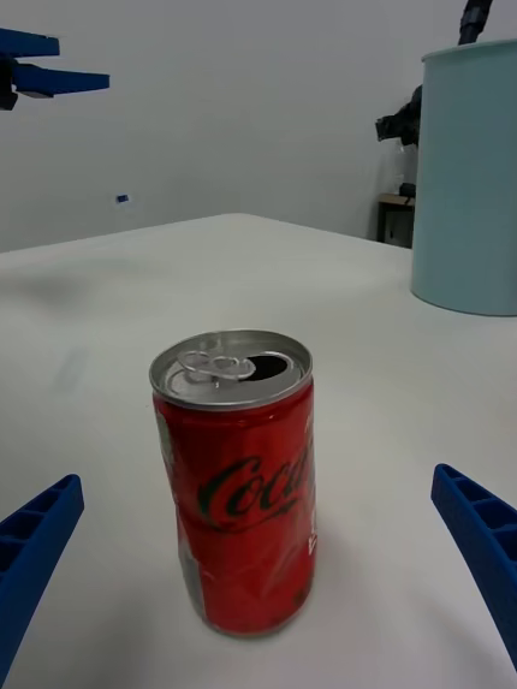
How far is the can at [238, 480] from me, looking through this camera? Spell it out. Fourteen centimetres
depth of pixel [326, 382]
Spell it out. Thirty-four centimetres
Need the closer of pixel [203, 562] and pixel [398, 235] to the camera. Pixel [203, 562]
